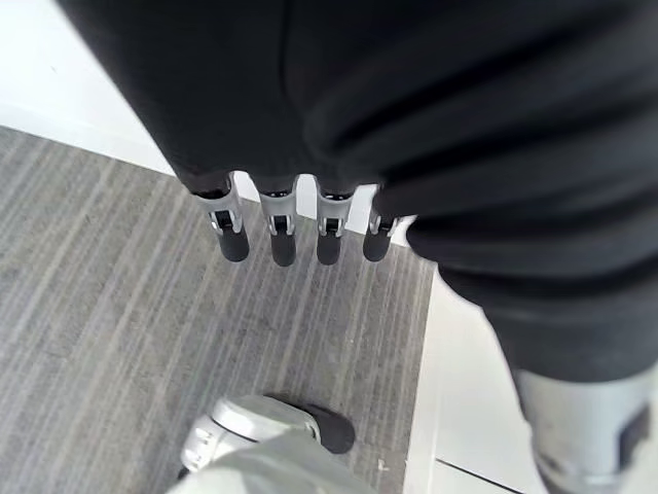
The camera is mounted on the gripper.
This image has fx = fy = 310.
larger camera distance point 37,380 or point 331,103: point 37,380
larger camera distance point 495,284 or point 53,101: point 53,101
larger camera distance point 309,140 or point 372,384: point 372,384
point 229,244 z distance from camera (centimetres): 16.4
